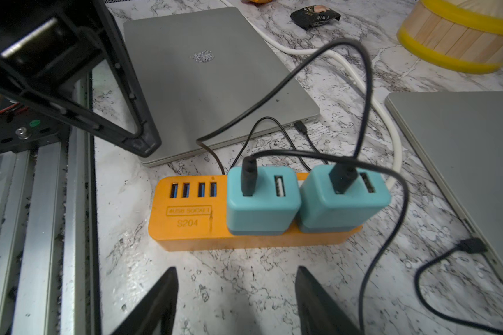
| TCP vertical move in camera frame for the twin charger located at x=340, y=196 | Up. |
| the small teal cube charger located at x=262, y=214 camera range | 11.0 cm. |
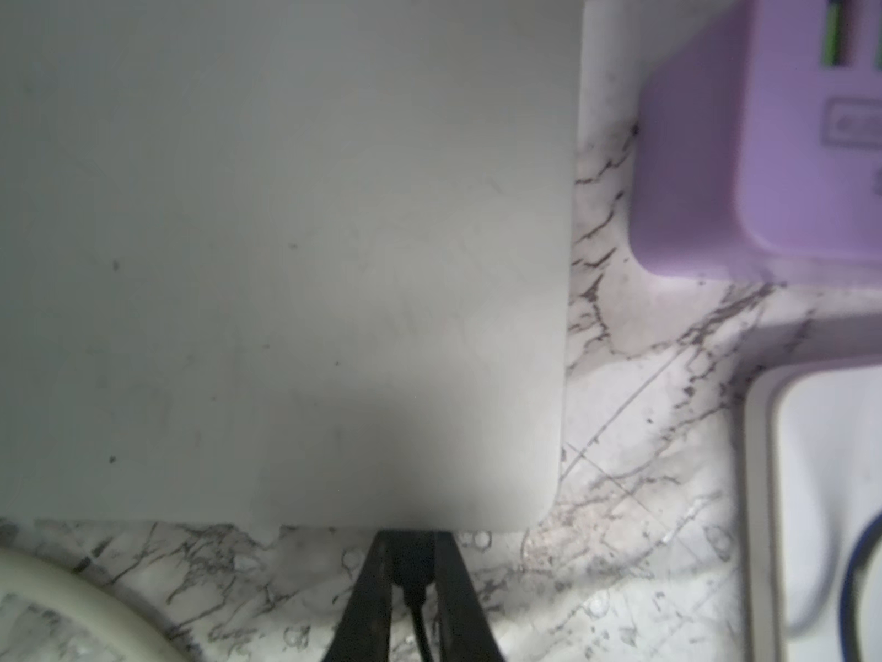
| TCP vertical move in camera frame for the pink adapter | Up. |
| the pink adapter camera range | 5.9 cm. |
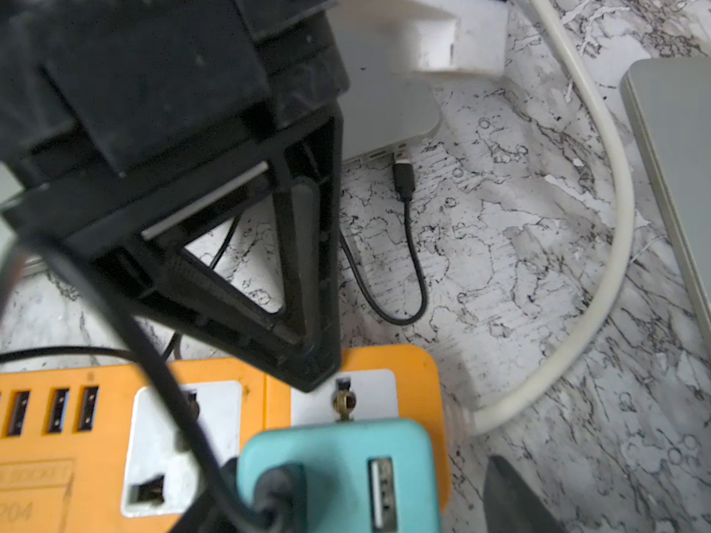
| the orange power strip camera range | 12.5 cm. |
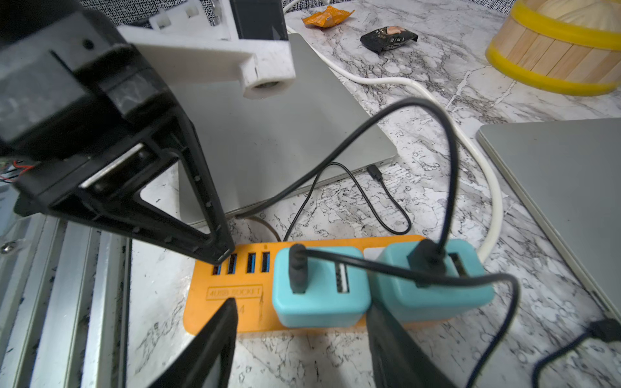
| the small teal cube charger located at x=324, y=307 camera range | 8.7 cm. |
